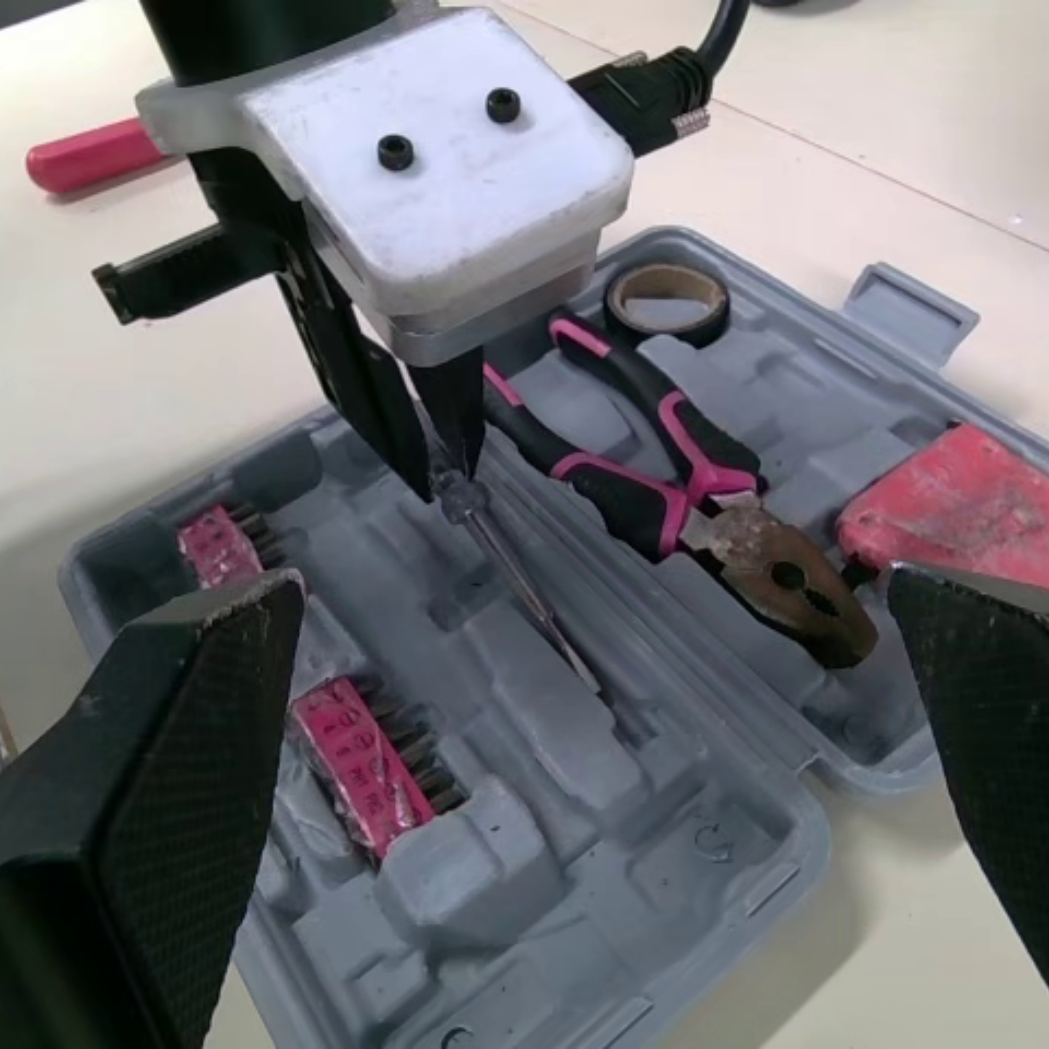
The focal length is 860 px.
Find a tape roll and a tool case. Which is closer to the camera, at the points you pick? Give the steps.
Tape roll: pixel (652, 300), depth: about 30.9 cm
Tool case: pixel (637, 831), depth: about 19.6 cm
Comparison: 19.6 < 30.9
Closer: tool case
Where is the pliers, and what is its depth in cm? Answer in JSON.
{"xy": [715, 519], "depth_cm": 24.1}
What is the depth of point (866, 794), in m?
0.19
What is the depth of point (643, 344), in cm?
28.7
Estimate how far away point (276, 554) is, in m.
0.26
